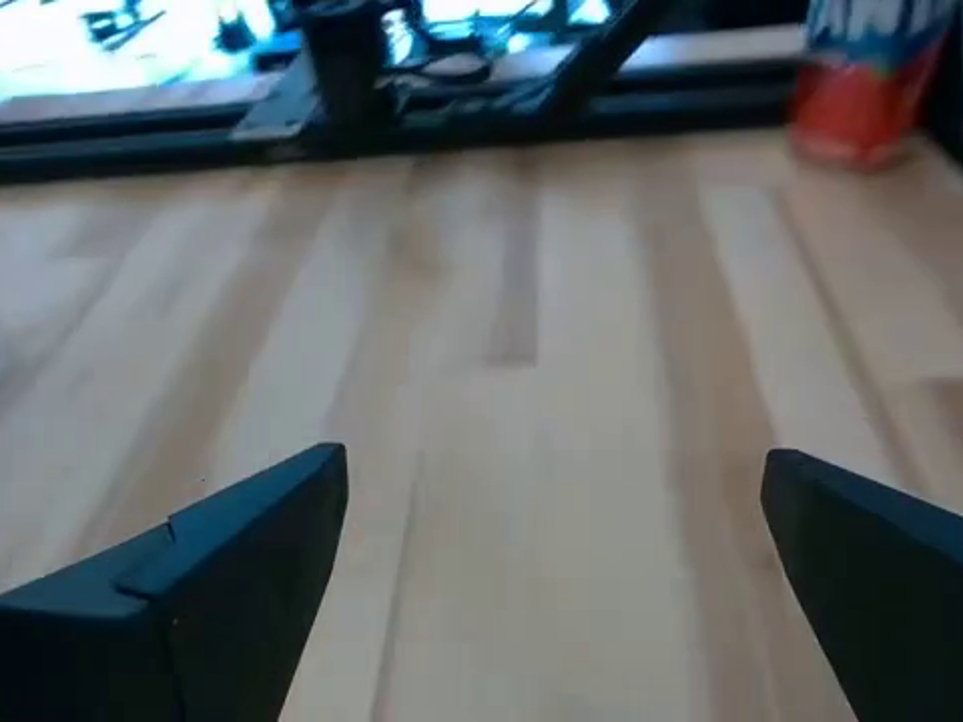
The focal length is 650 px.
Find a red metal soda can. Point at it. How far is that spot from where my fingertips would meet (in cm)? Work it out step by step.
Where the fingertips would meet: pixel (559, 480), depth ≈ 11.0 cm
Red metal soda can: pixel (875, 39), depth ≈ 31.4 cm
Forward = object depth - fingertip depth = 31.4 - 11.0 = 20.4 cm
Right of the fingertips ≈ 17.3 cm
Down from the fingertips ≈ -17.9 cm
Total distance = √(forward² + right² + down²) = √(20.4² + 17.3² + (-17.9)²) = 32.2 cm
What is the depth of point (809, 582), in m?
0.094
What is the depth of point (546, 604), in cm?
19.9
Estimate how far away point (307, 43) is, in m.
0.406
